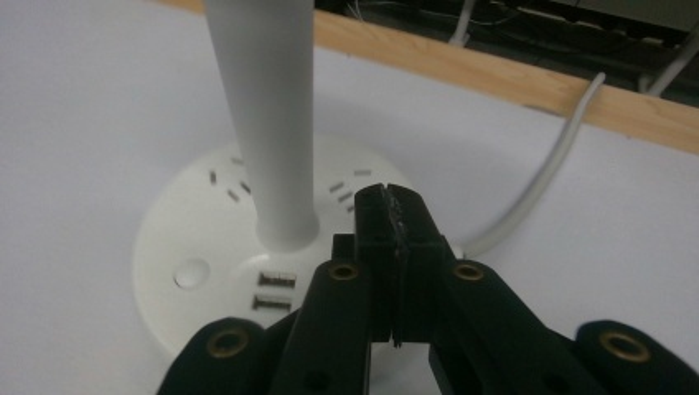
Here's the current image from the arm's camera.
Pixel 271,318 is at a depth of 117 millimeters.
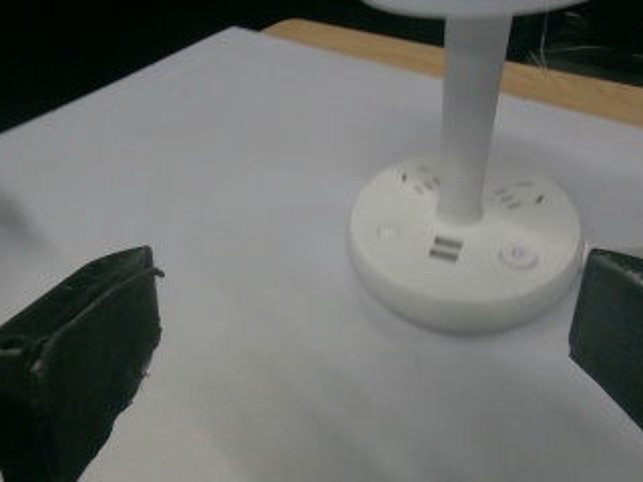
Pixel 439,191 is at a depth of 241 millimeters.
